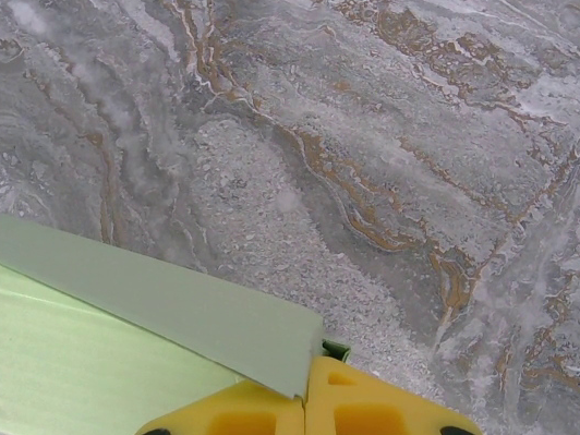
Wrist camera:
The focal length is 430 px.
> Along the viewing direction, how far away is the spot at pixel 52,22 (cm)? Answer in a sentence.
The spot at pixel 52,22 sits 26.3 centimeters from the camera.
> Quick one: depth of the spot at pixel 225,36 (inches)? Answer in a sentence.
The spot at pixel 225,36 appears at a camera distance of 10.0 inches.
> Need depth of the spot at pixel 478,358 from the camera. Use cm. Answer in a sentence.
The spot at pixel 478,358 appears at a camera distance of 19.8 centimeters.
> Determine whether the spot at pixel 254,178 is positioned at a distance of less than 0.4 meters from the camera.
yes
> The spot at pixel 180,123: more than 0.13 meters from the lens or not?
yes
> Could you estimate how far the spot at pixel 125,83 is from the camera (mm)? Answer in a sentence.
Seen from the camera, the spot at pixel 125,83 lies at a depth of 248 millimeters.
